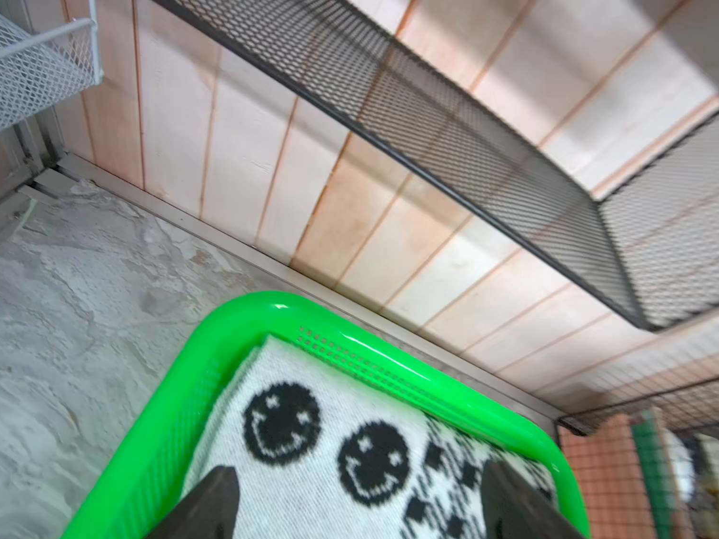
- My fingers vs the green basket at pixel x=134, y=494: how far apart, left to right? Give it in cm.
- Left by 12.4cm
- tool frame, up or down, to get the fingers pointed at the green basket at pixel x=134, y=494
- Down
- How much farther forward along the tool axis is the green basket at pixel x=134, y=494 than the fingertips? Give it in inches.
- 1.9in
